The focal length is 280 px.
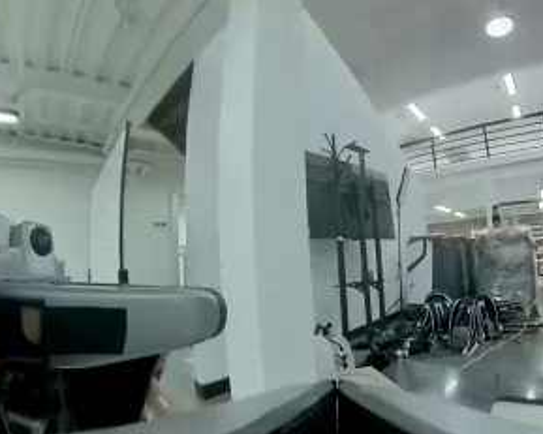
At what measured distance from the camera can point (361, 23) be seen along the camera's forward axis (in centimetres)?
462.7

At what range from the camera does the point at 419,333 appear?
2077 mm

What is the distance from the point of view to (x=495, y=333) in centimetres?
187.2

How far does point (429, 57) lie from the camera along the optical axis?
5.175 meters

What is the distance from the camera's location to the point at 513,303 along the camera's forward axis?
6.704 feet

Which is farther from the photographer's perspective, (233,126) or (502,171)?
(502,171)

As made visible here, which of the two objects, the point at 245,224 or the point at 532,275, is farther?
the point at 532,275

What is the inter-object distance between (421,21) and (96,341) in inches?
248.72

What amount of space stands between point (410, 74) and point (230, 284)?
6.940 metres

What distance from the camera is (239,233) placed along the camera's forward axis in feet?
3.051

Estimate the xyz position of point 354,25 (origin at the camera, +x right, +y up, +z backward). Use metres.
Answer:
(1.386, 3.680, -4.712)

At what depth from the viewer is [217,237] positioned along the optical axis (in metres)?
1.609

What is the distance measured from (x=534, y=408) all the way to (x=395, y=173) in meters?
3.169

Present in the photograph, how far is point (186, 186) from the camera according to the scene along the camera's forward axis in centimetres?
187.8

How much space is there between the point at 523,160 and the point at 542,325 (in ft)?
13.207

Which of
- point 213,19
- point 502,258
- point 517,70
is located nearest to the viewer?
point 213,19

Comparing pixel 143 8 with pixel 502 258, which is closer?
pixel 143 8

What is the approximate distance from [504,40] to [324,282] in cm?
637.2

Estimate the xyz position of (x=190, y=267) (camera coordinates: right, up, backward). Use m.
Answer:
(-0.511, -0.310, -1.784)

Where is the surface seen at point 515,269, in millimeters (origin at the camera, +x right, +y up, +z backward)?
(2344, -487, -2059)

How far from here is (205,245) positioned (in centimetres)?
168.2

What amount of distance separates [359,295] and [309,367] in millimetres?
1451

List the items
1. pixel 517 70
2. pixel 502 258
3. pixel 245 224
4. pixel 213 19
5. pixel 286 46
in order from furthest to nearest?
1. pixel 517 70
2. pixel 502 258
3. pixel 213 19
4. pixel 286 46
5. pixel 245 224
